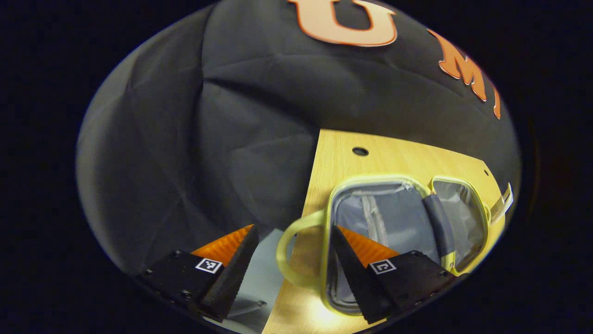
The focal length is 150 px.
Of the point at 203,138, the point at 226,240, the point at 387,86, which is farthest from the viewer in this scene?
the point at 203,138

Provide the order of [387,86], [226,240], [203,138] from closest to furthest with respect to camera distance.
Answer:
1. [226,240]
2. [387,86]
3. [203,138]

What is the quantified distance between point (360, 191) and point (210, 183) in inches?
20.19

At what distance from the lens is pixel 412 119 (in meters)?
0.34

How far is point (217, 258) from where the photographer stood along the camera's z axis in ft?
0.25

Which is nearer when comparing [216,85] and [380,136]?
[216,85]

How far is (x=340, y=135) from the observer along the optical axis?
18.66 inches

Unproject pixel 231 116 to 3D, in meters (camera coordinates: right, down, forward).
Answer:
(-0.193, -0.183, 0.395)

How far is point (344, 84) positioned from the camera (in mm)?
343

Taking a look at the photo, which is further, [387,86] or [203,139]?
[203,139]

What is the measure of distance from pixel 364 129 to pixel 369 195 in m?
0.31

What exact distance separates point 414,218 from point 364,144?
306 mm

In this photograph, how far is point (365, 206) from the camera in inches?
8.94

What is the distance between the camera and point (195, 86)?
30.6cm

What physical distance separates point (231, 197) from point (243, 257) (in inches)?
21.58

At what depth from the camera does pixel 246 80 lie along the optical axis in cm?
34.8

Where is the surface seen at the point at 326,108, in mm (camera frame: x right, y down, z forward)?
(98, -218, 424)

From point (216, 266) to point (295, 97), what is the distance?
1.545 feet

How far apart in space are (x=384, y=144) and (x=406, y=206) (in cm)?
29.8

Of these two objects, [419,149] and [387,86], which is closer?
[387,86]

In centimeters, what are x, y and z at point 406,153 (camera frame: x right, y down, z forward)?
(37.8, -6.2, 39.6)

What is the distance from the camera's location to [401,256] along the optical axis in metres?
0.06

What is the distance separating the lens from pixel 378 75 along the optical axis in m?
0.29
